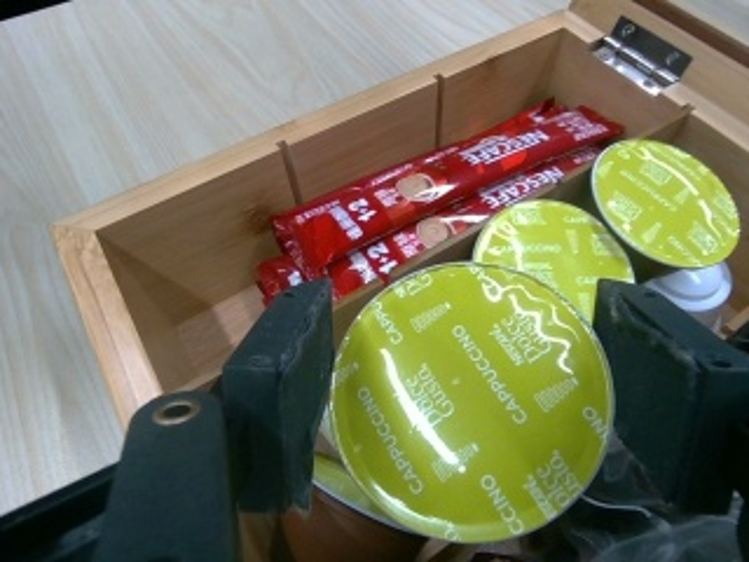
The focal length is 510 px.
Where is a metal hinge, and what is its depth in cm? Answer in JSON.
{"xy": [635, 52], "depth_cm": 21.5}
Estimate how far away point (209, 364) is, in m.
0.210
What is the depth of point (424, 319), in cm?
8.5
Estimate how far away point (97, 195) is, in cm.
27.1
